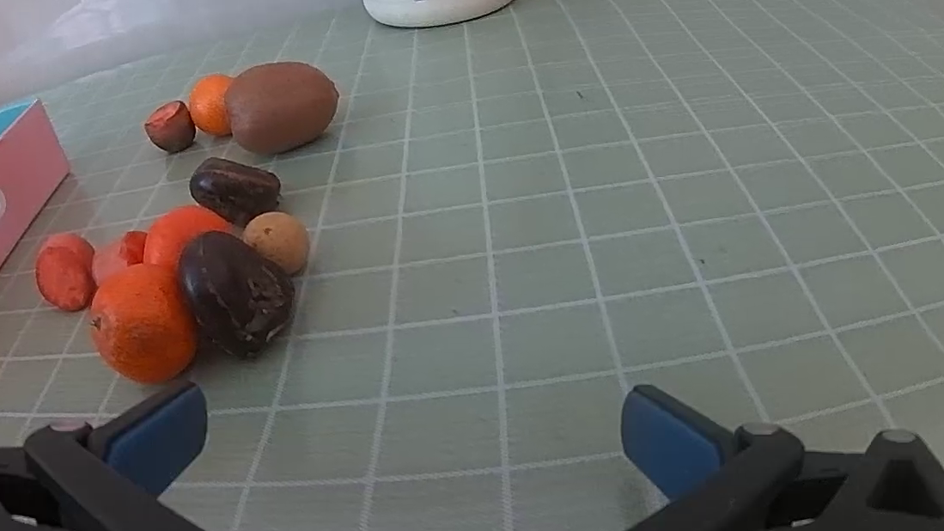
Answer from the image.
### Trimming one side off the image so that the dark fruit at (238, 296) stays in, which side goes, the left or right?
right

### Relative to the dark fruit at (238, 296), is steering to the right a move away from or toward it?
away from

